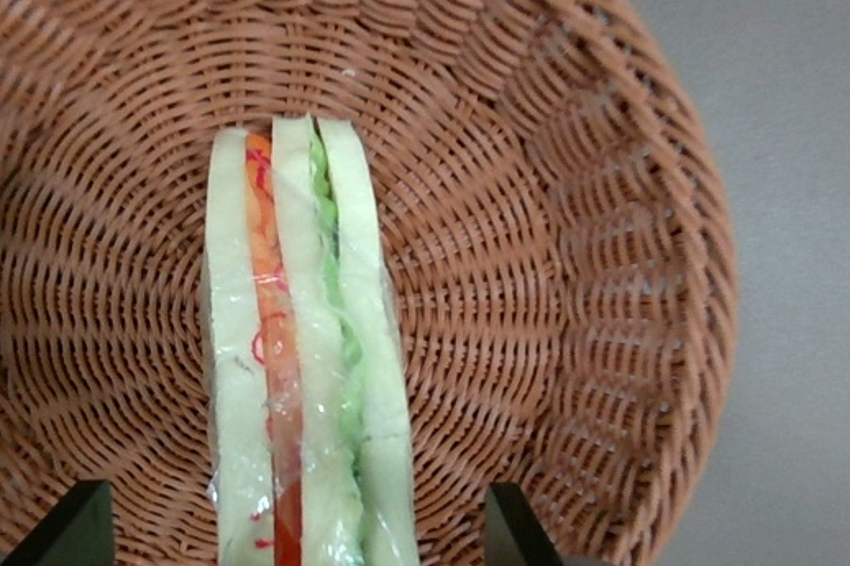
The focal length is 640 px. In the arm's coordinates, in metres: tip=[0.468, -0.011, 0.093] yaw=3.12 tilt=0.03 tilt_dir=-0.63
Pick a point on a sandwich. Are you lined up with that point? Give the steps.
Sandwich: at (304, 412)
Spot straight below the gripper: (303, 492)
Offset right in the picture ~ 0.001 m
Offset up in the picture ~ 0.025 m
Picture right, in the arm's axes = (cos(yaw), sin(yaw)) = (cos(3.12), sin(3.12)) = (-1.000, 0.022)
Picture up, in the arm's axes = (-sin(yaw), cos(yaw)) = (-0.022, -1.000)
Move = offset right * picture right + offset up * picture up = 0.001 * (-1.000, 0.022) + 0.025 * (-0.022, -1.000) = (-0.002, -0.025) m
Target = tip + move = (0.468, -0.011) + (-0.002, -0.025) = (0.466, -0.036) m
Distance to move = sqrt((-0.002)**2 + (-0.025)**2) = 0.025 m
Lined up (within 0.02 m)? 0.025 >= 0.02, so no
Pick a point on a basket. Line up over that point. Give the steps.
Basket: at (17, 217)
Spot straight below the gripper: (303, 492)
Offset right in the picture ~ -0.116 m
Offset up in the picture ~ 0.069 m
Picture right, in the arm's axes = (cos(yaw), sin(yaw)) = (cos(3.12), sin(3.12)) = (-1.000, 0.022)
Picture up, in the arm's axes = (-sin(yaw), cos(yaw)) = (-0.022, -1.000)
Move = offset right * picture right + offset up * picture up = -0.116 * (-1.000, 0.022) + 0.069 * (-0.022, -1.000) = (0.114, -0.072) m
Target = tip + move = (0.468, -0.011) + (0.114, -0.072) = (0.582, -0.083) m
Distance to move = sqrt(0.114**2 + (-0.072)**2) = 0.135 m
Already lined up (within 0.02 m)? 0.135 >= 0.02, so no
